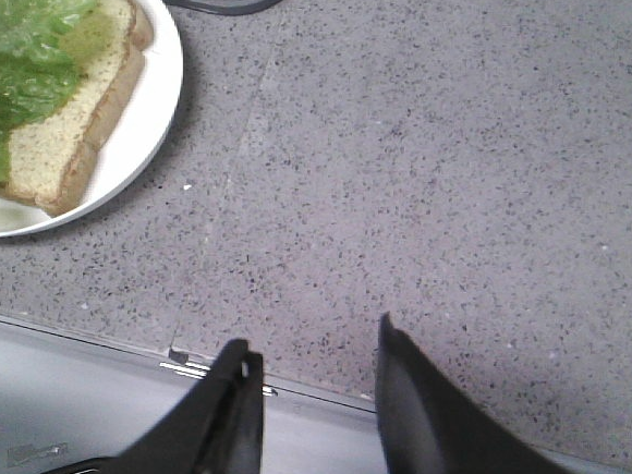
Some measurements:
Operator: How far away does the bare counter @ (452, 175) sit from the point where this was shot? No need to be exact.
Robot: 29 centimetres
Operator: What distance separates the point at (438, 76) from the camera? No need to be exact.
Robot: 31 centimetres
Operator: Less than 10 centimetres between the lens and the point at (555, 250)? (Y/N)
Robot: N
Operator: Quick one: depth of the point at (149, 106)? No need to be exact.
Robot: 29 centimetres
Operator: Range to the point at (296, 97)? No need to be exact.
Robot: 31 centimetres
Operator: the camera and the point at (307, 226) more than 70 centimetres apart? (Y/N)
Robot: N
Operator: camera to the point at (596, 55) distance pls
No need to be exact.
Robot: 32 centimetres
Operator: Quick one: depth of the point at (600, 141)? No need to be exact.
Robot: 30 centimetres
